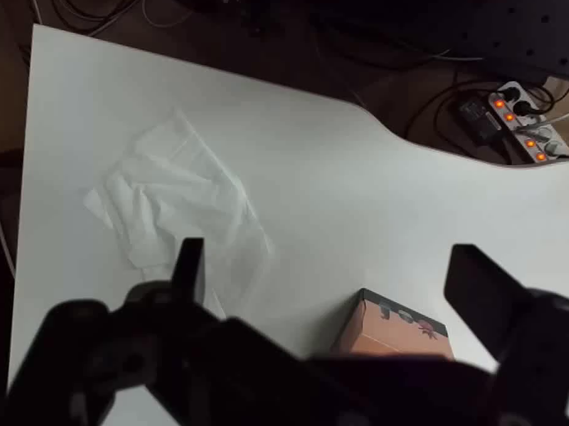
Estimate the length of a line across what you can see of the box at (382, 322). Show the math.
Physical size ~ 12.7 cm
Edge pixels: (348, 320), (445, 327)
Size in the image = sqrt((445 - 348)**2 + (327 - 320)**2) = 97 px
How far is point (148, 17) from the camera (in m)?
1.477
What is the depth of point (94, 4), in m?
1.508
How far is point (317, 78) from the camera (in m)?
1.365
